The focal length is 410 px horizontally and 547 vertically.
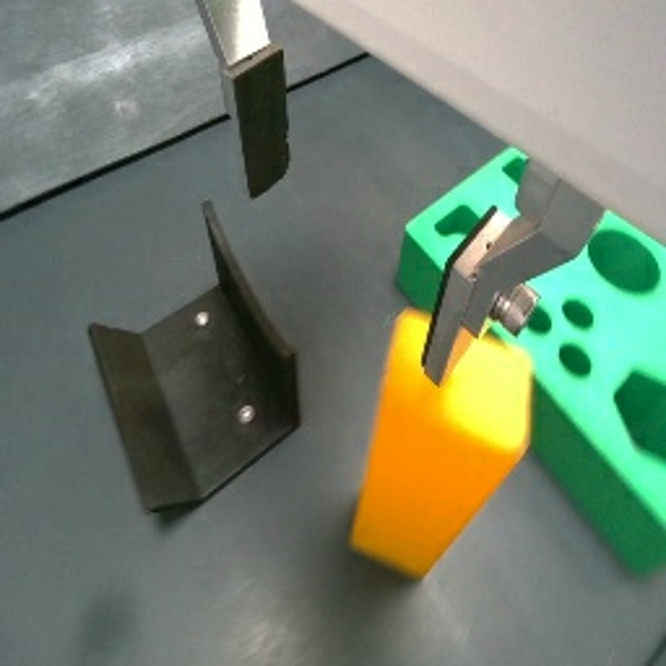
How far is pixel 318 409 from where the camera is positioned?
30.3cm

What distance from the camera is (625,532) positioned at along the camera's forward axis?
24.6 cm

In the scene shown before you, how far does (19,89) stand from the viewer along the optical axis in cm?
37.7

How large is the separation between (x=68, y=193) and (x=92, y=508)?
254 mm

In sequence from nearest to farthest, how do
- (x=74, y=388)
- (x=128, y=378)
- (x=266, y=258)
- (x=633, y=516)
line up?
(x=633, y=516)
(x=128, y=378)
(x=74, y=388)
(x=266, y=258)

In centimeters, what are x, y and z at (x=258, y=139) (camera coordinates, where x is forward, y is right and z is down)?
(14.7, -2.4, -5.3)

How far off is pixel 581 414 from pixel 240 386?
22.9cm

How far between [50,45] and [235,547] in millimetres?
392

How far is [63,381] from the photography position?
1.020 ft

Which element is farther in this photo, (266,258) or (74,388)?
(266,258)

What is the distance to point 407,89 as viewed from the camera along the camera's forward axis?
0.49 m

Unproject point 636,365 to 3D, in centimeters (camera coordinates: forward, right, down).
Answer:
(26.6, 20.5, 1.6)

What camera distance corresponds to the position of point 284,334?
0.33m

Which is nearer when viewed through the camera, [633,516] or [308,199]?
[633,516]

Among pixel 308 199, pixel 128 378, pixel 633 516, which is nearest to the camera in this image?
pixel 633 516

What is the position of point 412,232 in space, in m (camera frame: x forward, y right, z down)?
(0.316, 0.068, -0.058)

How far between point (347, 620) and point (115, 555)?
0.15 meters

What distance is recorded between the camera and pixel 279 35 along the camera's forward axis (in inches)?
18.60

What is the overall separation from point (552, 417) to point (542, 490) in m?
0.04

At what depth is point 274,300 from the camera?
1.140 ft

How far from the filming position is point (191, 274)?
35.8 cm

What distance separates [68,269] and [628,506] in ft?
1.45

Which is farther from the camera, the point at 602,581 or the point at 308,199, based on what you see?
the point at 308,199
